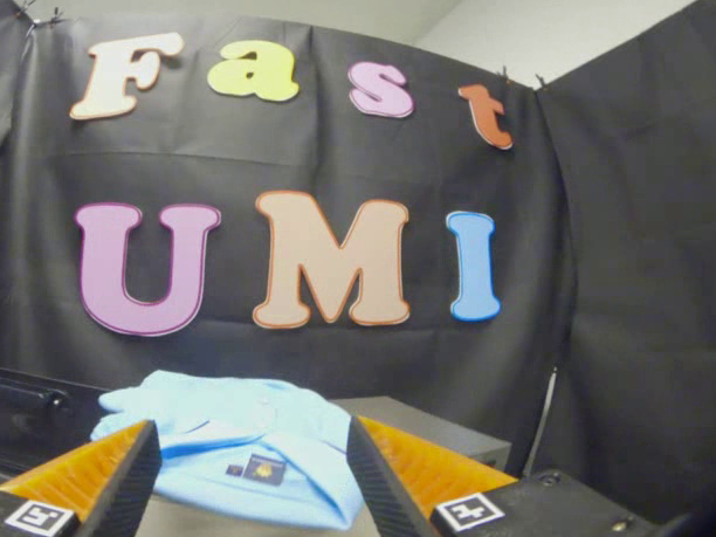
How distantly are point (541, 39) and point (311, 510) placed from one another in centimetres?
190.7

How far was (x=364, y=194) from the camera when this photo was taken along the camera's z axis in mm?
882

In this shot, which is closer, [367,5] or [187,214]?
[187,214]

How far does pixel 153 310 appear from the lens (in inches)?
26.77

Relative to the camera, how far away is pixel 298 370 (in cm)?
76.2

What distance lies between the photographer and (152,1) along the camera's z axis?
1373 millimetres

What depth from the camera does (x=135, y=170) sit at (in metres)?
0.705

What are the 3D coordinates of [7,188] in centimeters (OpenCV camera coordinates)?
(-76.2, -21.2, 57.0)

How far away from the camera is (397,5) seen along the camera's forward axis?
1765 millimetres

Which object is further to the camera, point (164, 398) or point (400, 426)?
point (400, 426)

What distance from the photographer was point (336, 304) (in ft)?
2.637

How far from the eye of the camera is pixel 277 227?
0.784 meters

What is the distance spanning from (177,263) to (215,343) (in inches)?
7.93

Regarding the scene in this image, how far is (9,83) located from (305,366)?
1.122m

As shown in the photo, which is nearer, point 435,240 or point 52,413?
point 52,413

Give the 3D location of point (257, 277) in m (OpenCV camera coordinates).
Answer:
(-0.201, 0.022, 0.758)

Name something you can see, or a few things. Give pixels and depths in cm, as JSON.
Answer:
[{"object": "box", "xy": [428, 425], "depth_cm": 43.2}, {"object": "shirt", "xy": [241, 454], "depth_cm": 26.3}]

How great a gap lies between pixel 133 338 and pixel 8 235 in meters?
0.400
